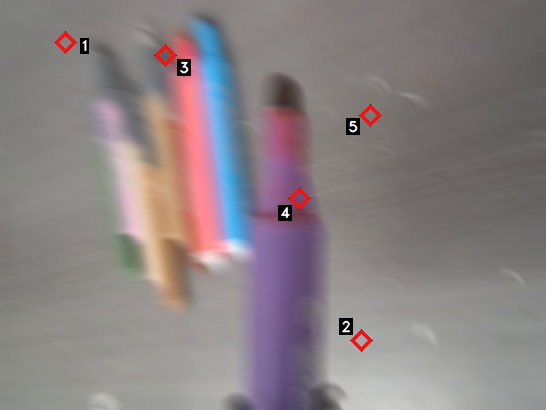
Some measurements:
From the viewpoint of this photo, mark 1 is 273 mm away.
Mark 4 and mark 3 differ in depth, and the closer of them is mark 4.
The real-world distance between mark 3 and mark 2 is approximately 189 mm.
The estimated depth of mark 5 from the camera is 174 mm.
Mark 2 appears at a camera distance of 178 mm.
